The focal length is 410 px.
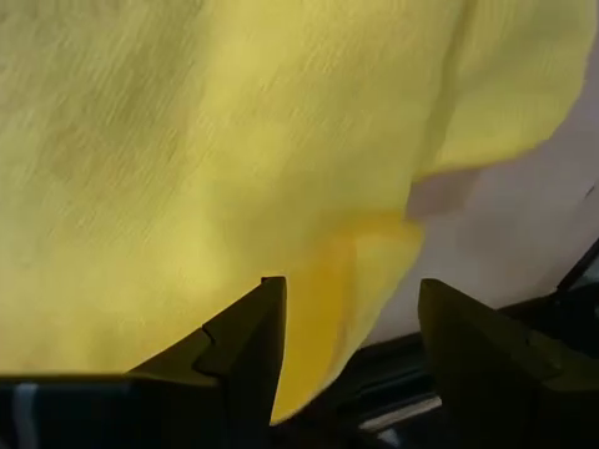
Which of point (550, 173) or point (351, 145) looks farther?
point (550, 173)

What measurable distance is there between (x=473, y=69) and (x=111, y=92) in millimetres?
106

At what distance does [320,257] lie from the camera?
0.511 ft

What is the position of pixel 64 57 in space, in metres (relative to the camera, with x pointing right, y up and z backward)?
(-0.051, 0.036, -0.090)

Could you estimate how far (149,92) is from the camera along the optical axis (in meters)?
0.103

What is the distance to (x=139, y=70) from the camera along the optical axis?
9.8cm

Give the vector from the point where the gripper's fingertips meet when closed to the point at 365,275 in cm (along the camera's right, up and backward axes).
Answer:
(0.8, 0.1, -4.2)

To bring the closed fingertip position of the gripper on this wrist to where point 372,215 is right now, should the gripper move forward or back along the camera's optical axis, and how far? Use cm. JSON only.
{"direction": "forward", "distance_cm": 4.3}

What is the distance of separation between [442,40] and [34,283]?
14.4cm

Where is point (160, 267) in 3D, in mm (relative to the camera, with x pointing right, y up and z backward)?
(-48, -15, -143)

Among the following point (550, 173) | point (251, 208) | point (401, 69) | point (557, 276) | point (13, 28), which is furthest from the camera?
point (557, 276)

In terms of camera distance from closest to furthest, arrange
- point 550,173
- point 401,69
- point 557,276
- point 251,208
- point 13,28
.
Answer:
point 13,28, point 401,69, point 251,208, point 550,173, point 557,276

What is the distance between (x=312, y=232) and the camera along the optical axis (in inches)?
5.95

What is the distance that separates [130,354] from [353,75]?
135 millimetres

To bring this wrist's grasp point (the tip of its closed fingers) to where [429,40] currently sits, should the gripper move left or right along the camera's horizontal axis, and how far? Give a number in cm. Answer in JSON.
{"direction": "right", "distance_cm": 2.0}

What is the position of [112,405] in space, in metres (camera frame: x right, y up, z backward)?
(-0.015, -0.015, -0.034)

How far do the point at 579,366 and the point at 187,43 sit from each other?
0.103 metres

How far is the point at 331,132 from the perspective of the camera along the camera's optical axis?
4.85 inches

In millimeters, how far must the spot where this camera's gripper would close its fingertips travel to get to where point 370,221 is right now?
50

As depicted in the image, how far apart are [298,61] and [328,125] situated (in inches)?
0.83

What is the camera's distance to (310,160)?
0.421 ft

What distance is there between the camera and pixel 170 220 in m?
0.131

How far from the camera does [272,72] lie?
0.357ft

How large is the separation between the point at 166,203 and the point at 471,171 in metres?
0.121

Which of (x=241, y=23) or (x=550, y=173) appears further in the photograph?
(x=550, y=173)

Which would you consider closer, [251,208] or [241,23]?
[241,23]

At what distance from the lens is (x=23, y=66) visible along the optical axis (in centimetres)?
8.9
